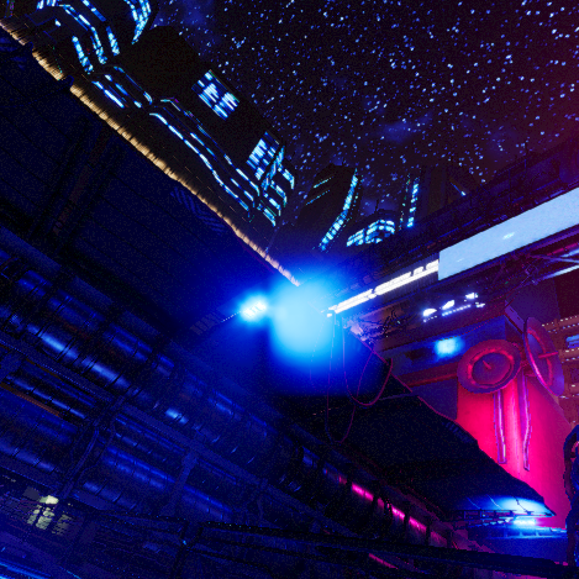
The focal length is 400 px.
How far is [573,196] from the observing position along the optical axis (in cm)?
2996

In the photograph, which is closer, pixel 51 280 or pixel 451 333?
pixel 51 280

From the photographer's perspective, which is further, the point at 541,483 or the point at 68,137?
the point at 541,483

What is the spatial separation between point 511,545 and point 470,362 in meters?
12.3

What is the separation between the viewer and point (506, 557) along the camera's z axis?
2.75m

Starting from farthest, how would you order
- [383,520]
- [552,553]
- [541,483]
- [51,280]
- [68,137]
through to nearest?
1. [541,483]
2. [552,553]
3. [383,520]
4. [51,280]
5. [68,137]

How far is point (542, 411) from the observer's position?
90.3ft

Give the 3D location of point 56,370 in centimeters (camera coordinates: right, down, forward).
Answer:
(-554, 195, 906)

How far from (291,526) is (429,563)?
7.09 m

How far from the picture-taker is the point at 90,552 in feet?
56.2

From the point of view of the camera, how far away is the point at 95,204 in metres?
8.79

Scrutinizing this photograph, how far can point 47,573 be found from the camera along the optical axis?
314 inches

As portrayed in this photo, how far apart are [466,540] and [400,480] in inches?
207

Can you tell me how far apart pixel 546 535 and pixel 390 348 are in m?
21.9

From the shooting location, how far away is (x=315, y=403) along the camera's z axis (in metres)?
12.7

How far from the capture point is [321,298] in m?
49.1

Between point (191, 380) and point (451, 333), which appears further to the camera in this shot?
point (451, 333)

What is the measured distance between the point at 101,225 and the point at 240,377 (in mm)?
5924

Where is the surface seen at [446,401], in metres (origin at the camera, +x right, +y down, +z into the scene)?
(11.39, 8.28, 28.83)

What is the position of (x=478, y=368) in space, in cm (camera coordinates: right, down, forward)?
(1271, 542, 2692)

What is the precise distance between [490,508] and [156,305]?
1471 cm

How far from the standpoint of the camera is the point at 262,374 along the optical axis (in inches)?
480

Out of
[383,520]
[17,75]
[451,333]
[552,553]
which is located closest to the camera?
[17,75]
